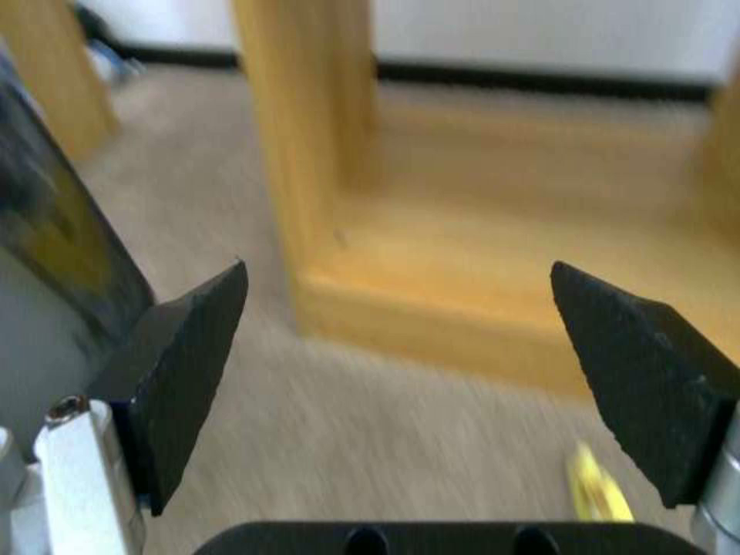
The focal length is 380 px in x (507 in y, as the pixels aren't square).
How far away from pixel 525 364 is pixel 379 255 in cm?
23.0

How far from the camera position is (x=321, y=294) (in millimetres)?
536

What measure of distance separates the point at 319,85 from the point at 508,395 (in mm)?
420

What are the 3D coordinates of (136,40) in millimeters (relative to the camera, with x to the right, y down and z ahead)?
(-744, -565, 1177)

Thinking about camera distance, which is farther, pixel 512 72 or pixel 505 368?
pixel 512 72

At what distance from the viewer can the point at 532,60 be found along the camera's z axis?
897 mm

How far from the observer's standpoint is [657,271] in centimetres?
50.3

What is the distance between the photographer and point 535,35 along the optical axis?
0.866 metres

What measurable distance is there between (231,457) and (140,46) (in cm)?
114.3

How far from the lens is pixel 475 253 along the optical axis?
539mm

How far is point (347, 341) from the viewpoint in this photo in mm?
579

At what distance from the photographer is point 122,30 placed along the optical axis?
117.1cm

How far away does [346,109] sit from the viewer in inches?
24.91

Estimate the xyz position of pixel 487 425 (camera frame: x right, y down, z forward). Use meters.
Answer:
(0.157, 0.150, 0.506)

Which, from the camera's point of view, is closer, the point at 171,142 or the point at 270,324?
the point at 270,324

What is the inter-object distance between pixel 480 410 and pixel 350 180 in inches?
13.56

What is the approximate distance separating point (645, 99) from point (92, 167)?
131.2 cm

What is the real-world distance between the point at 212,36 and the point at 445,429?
3.504 ft

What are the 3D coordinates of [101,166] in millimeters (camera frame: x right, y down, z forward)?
(-642, -198, 883)

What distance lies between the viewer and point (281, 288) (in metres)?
0.650

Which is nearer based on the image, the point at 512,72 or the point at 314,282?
the point at 314,282
